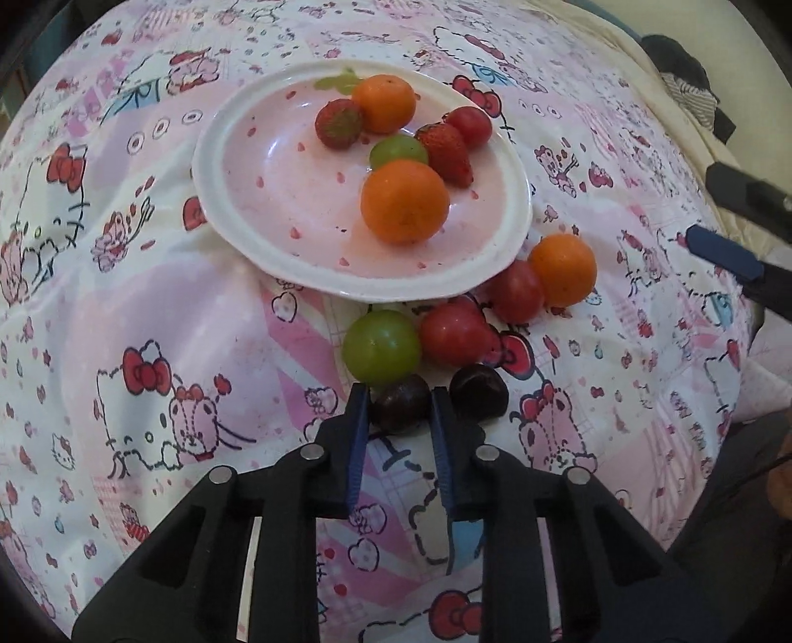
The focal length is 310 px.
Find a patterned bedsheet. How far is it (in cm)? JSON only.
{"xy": [148, 297], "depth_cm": 9.9}
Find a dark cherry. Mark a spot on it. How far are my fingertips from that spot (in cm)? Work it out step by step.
Where the fingertips would meet: at (397, 397), depth: about 13.1 cm
Dark cherry: at (400, 406), depth: about 11.1 cm
Ahead = object depth - fingertip depth = 11.1 - 13.1 = -2.0 cm
Right of the fingertips: about 0.1 cm
Down from the fingertips: about -0.1 cm
Straight-line distance = sqrt(ahead^2 + right^2 + down^2) = sqrt((-2.0)^2 + 0.1^2 + (-0.1)^2) = 2.0 cm
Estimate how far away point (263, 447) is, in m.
0.11
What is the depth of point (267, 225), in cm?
13.5
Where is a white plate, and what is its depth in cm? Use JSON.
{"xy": [223, 163], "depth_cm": 12.7}
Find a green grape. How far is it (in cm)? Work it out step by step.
Position in the image: (381, 346)
Edge pixels: (345, 365), (415, 329)
Size in the image = sqrt((415 - 345)^2 + (365 - 329)^2) = 79 px
Physical size: about 3.2 cm
Depth = focal length * physical size / size in the image = 310 * 3.2 / 79 = 12.6 cm
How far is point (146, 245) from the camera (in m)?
0.11
